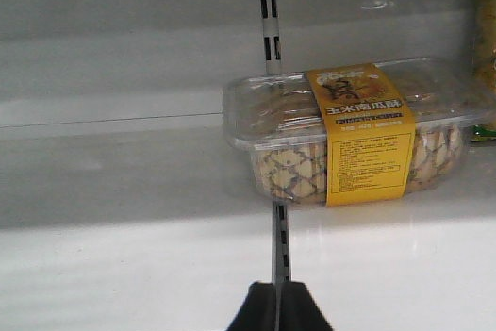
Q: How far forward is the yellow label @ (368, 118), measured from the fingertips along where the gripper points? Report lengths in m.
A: 0.285 m or so.
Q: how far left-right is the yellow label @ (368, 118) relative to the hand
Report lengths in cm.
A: Roughly 7.7 cm right for the yellow label @ (368, 118).
